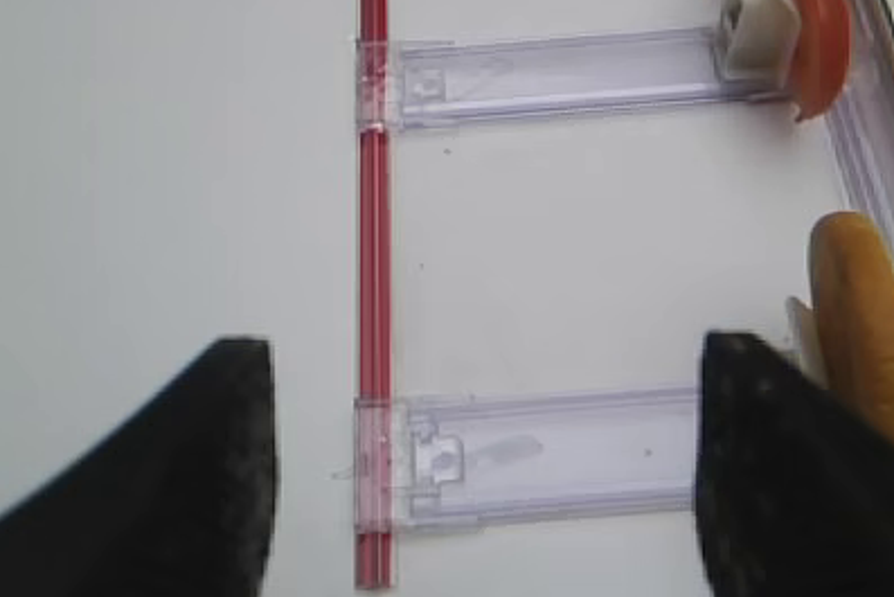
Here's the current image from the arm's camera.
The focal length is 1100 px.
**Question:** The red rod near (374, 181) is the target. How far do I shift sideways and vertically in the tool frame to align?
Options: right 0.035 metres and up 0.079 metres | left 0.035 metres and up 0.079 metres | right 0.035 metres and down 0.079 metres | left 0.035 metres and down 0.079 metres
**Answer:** left 0.035 metres and down 0.079 metres

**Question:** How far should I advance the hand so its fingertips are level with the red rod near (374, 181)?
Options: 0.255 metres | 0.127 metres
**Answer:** 0.255 metres

